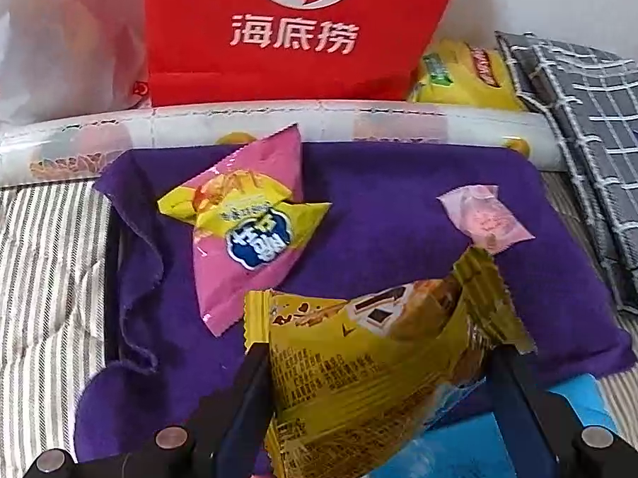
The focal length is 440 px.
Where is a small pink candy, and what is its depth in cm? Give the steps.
Pixel: (483, 221)
Edges: (461, 187), (507, 249)
Size in the image = sqrt((507 - 461)^2 + (249 - 187)^2) = 77 px
Real size ≈ 6.2 cm
Depth = focal length * real size / size in the image = 440 * 6.2 / 77 = 35.4 cm
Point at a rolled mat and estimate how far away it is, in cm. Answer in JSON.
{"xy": [179, 133], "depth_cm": 26.8}
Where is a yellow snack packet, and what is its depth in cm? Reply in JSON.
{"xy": [363, 373], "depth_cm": 9.4}
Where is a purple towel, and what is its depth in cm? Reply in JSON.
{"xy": [391, 203], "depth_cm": 33.7}
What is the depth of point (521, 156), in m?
0.375
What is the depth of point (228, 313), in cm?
23.7
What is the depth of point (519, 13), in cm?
45.9
